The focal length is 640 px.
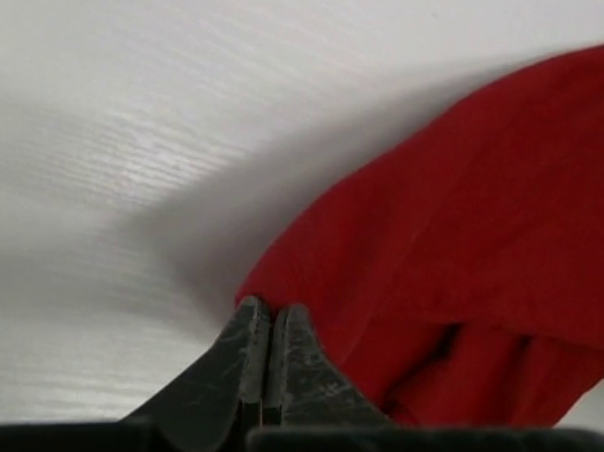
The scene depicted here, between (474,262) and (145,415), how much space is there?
0.759 feet

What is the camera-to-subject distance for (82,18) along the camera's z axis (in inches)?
7.74

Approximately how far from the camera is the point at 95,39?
0.199 metres

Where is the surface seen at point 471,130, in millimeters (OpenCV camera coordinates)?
(72, -40, 272)

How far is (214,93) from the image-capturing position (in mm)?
222

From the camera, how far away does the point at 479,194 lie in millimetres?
291

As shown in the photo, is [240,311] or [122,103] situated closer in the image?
[240,311]

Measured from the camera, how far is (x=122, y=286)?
210 millimetres

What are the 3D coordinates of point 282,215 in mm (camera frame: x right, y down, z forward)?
(-7, -4, 241)

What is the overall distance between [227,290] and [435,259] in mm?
99

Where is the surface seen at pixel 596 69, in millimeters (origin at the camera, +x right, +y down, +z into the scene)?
(150, -80, 324)

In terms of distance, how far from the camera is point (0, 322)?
191 millimetres

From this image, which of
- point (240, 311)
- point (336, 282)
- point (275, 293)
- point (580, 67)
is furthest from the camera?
point (580, 67)

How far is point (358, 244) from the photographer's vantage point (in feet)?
0.756

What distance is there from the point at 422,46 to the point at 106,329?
0.562 ft

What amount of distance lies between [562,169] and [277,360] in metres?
0.254

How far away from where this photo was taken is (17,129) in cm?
18.9

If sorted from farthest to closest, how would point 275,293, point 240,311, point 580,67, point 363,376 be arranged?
point 580,67
point 363,376
point 275,293
point 240,311

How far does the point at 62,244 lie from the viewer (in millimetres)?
199

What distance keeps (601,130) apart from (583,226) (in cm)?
5.1

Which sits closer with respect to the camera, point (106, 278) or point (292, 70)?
point (106, 278)

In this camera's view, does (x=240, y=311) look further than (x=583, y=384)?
No

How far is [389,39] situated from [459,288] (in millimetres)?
112
